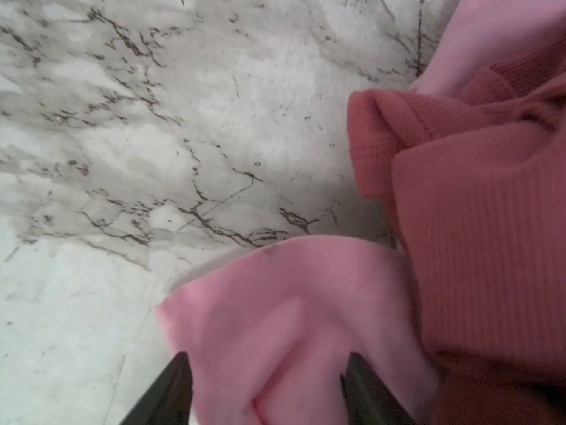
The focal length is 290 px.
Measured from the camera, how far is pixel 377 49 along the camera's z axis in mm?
137

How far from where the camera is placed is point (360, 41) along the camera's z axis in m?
0.136

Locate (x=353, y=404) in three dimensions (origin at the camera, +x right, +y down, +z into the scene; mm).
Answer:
(22, 56, 91)

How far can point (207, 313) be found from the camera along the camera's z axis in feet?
0.343

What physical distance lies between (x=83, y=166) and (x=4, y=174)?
1.10 inches

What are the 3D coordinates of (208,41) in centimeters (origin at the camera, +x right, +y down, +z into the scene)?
(-3.3, -7.0, 12.2)

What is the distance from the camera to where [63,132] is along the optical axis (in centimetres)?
10.8

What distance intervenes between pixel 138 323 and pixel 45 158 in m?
0.070

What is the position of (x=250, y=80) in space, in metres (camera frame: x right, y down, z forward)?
(-0.014, -0.055, 0.124)

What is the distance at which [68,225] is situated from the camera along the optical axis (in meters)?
0.106

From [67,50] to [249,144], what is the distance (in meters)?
0.081

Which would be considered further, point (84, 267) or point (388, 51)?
point (388, 51)

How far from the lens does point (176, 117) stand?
0.117m

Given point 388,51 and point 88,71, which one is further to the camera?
point 388,51

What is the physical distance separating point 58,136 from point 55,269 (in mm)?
48

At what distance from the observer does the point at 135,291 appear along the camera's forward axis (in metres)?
0.108

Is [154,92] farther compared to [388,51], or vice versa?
[388,51]

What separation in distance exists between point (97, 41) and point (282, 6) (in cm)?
8.1

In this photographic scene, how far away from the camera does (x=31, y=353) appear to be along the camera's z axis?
100 millimetres

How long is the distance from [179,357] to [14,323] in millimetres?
66

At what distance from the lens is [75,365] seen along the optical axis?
0.102m
